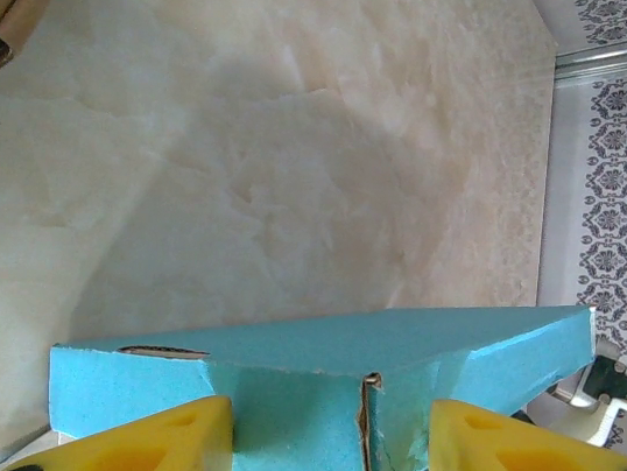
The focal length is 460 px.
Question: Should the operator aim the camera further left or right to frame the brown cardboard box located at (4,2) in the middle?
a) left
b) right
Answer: a

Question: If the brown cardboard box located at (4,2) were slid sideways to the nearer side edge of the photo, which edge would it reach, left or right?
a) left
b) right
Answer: a

